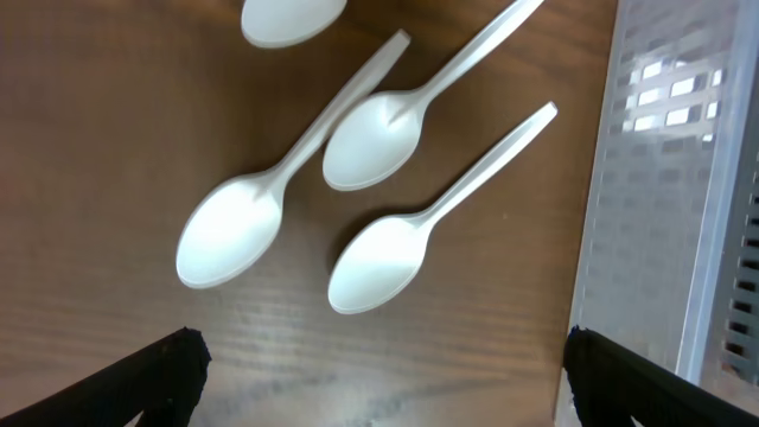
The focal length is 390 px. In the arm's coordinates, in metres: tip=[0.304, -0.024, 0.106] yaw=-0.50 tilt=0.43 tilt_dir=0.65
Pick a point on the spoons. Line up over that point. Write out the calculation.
Spoons: at (377, 261)
Spot straight below the gripper: (342, 266)
Gap right in the picture ≈ 0.018 m
Gap up in the picture ≈ 0.002 m
Picture right, in the arm's axes = (cos(yaw), sin(yaw)) = (cos(-0.50), sin(-0.50)) = (0.878, -0.479)
Picture up, in the arm's axes = (-sin(yaw), cos(yaw)) = (0.479, 0.878)
Move = gap right × picture right + gap up × picture up = 0.018 × (0.878, -0.479) + 0.002 × (0.479, 0.878) = (0.017, -0.007) m
Goal = tip + move = (0.304, -0.024) + (0.017, -0.007) = (0.321, -0.031) m
Length of the move = √(0.017² + (-0.007)²) = 0.018 m
Lined up already (within 0.02 m)? 0.018 < 0.02, so yes
